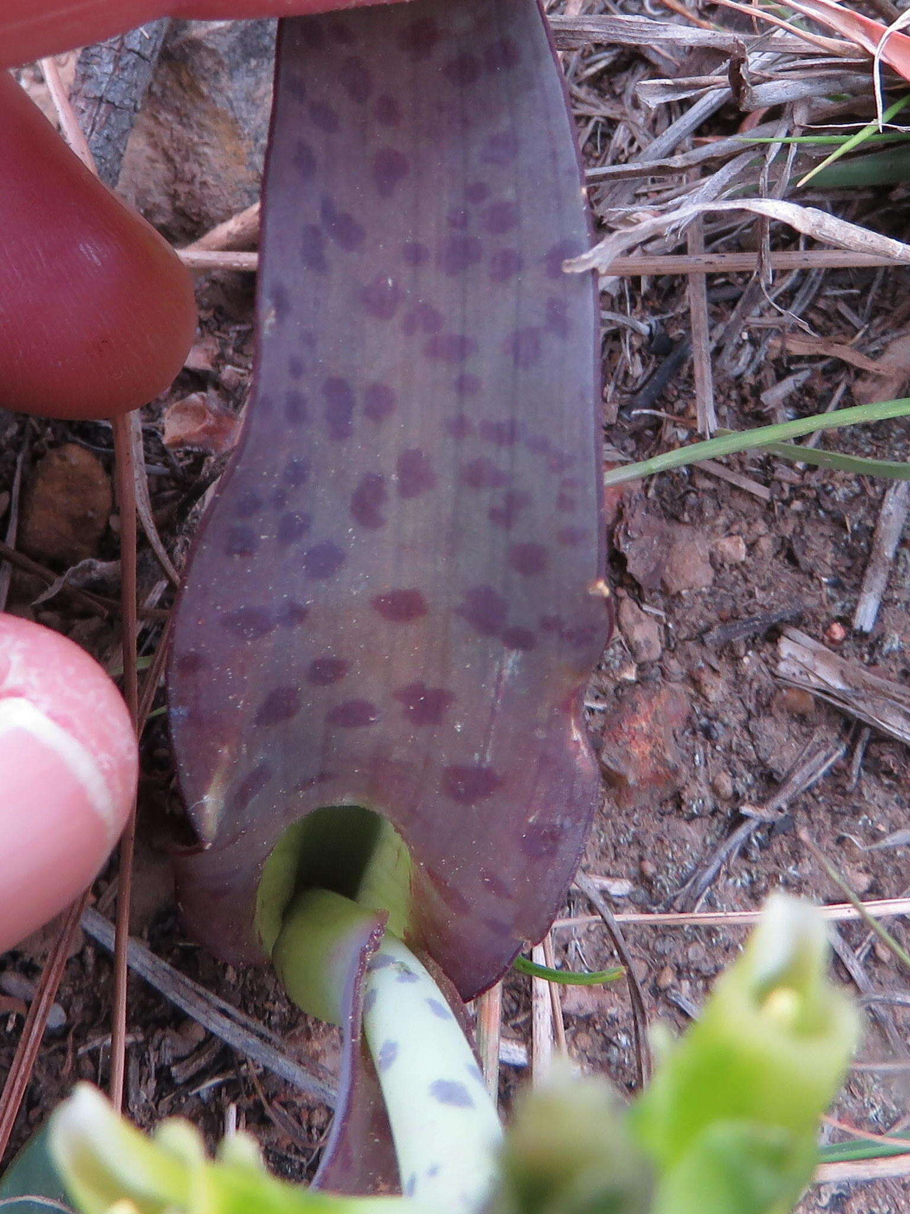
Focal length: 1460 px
1. For this image, determine the depth of the point at (359, 86).
(1) 12 millimeters
(2) 25 millimeters
(3) 97 millimeters
(4) 49 millimeters
(3)
2. What depth does the camera see the green grass blade at (567, 974) at?
(1) 251 millimeters
(2) 116 millimeters
(2)
3. I'd like the distance from the camera to the dry grass blade at (631, 976).
(1) 119 millimeters
(2) 67 millimeters
(3) 38 millimeters
(1)
